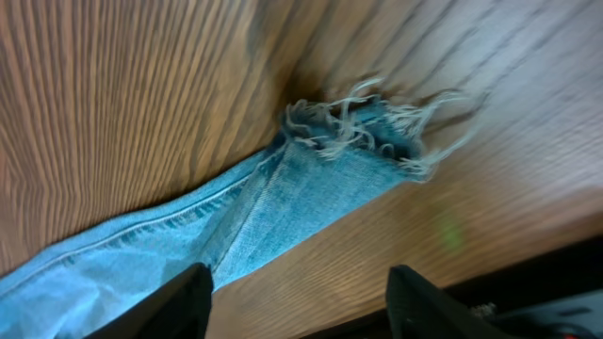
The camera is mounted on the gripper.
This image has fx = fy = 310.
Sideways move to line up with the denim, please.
0.5 inches to the right
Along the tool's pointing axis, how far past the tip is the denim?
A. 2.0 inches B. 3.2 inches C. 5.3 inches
A
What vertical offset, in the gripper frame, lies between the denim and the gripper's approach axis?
0.7 inches up
